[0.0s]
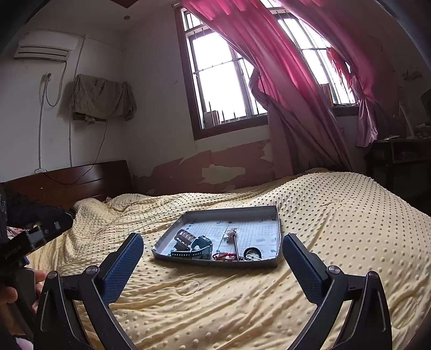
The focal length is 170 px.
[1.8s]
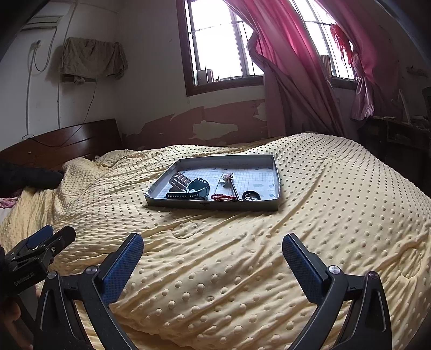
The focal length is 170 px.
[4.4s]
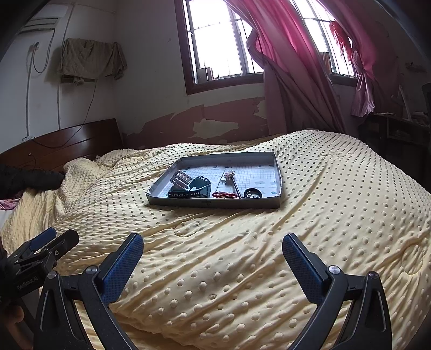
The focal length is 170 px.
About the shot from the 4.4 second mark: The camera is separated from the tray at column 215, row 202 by 36.4 centimeters.
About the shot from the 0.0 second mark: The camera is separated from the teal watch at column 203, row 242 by 42.3 centimeters.
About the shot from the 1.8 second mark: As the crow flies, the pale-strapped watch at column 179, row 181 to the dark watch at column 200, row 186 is 5.9 centimeters.
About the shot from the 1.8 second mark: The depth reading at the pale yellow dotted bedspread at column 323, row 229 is 22.3 centimeters.
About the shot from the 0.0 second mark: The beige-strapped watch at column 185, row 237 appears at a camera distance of 44.0 centimeters.
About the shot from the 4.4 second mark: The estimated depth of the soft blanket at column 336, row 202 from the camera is 25.1 centimeters.
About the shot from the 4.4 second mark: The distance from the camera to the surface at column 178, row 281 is 19.6 centimeters.
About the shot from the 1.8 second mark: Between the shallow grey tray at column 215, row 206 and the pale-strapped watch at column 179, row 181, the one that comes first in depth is the shallow grey tray.
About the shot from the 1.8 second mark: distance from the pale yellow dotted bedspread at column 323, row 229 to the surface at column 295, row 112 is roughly 106.5 centimeters
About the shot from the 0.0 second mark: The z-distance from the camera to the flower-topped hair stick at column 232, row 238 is 46.2 centimeters.
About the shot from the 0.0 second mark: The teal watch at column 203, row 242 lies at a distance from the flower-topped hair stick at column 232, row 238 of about 9.2 centimeters.
